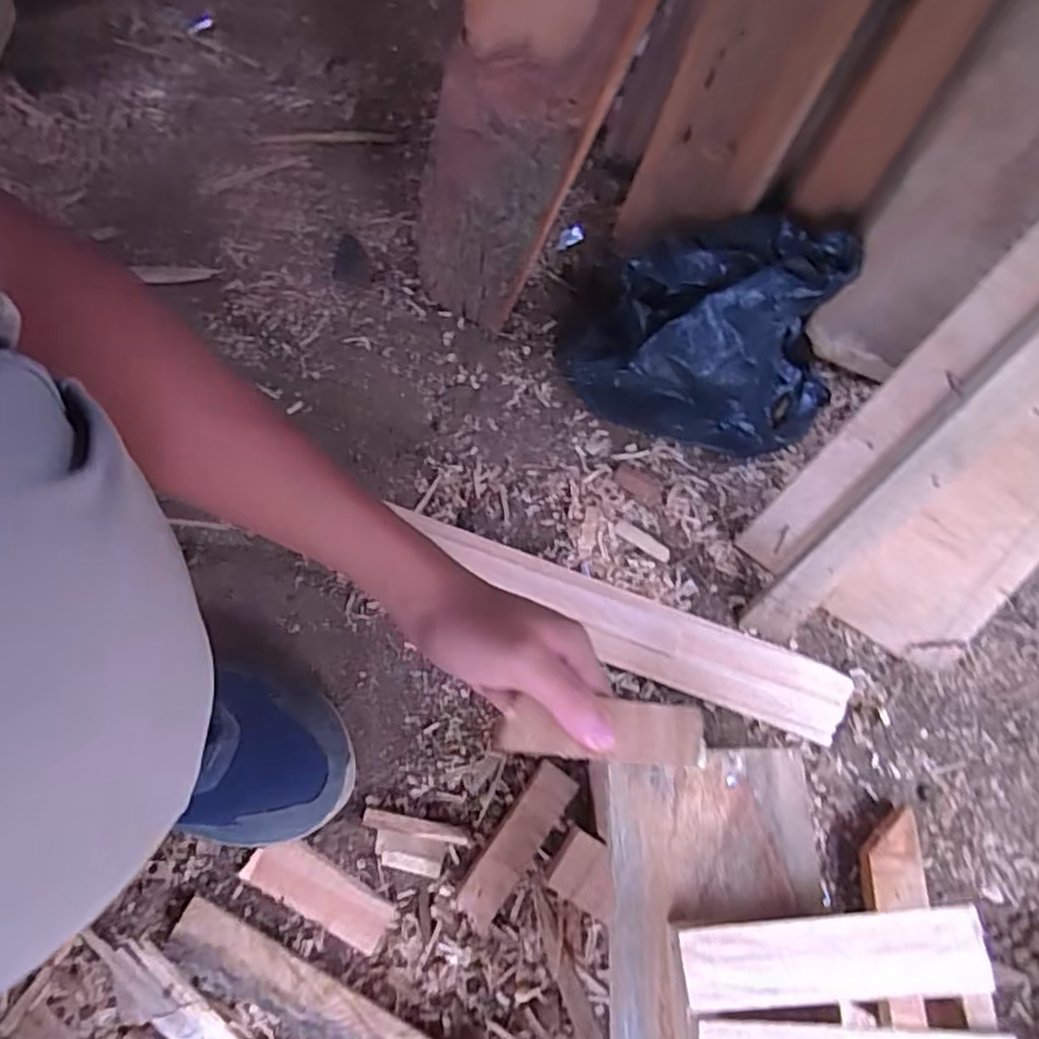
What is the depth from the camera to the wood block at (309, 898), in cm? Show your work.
Opposite edges: (254, 852), (388, 932)
Real span across the line of sight: about 10.4 cm
Span in pixels = sqrt((388 - 254)^2 + (932 - 852)^2) = 156 px
Focal length: about 690 px
Distance from the camera = focal length * real span / span in pixels = 690 * 10.4 / 156 = 46.0 cm
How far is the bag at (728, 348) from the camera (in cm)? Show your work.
Opposite edges: (561, 372), (860, 240)
Real span across the line of sight: about 27.0 cm
Span in pixels = sqrt((860 - 561)^2 + (372 - 240)^2) = 327 px
Distance from the camera = focal length * real span / span in pixels = 690 * 27.0 / 327 = 57.0 cm
